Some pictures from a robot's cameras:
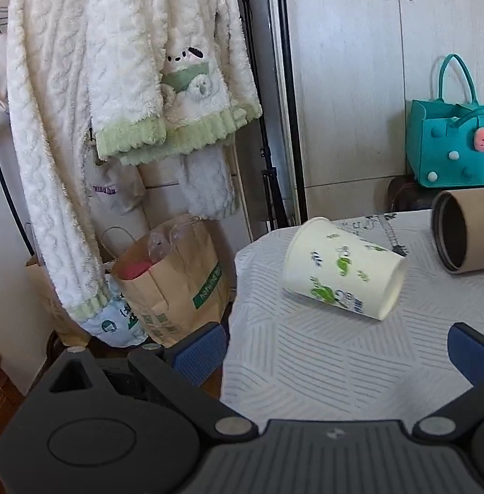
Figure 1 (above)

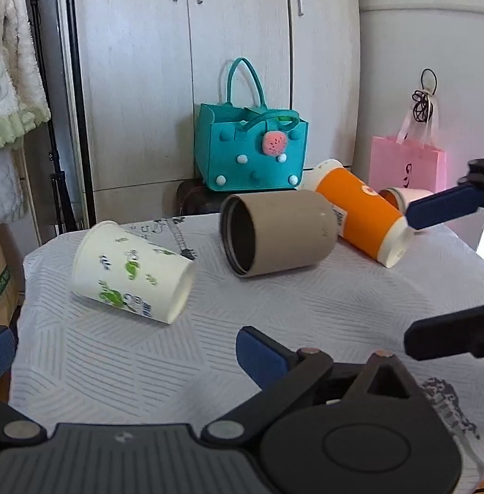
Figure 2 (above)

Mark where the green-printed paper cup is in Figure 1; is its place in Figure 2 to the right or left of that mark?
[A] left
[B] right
A
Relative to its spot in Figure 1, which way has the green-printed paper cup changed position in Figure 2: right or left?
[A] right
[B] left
B
